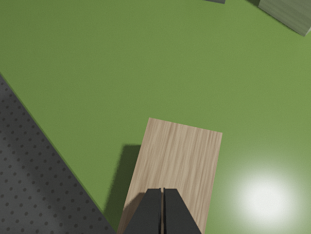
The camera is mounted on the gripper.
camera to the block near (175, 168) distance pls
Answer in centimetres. ~15.0 centimetres
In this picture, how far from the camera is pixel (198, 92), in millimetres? ~240 millimetres
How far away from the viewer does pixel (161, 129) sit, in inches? ~6.3 inches
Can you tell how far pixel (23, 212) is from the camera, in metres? ~0.953 metres
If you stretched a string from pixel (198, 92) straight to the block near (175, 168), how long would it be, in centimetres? ~10.8 centimetres
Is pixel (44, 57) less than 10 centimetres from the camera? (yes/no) No
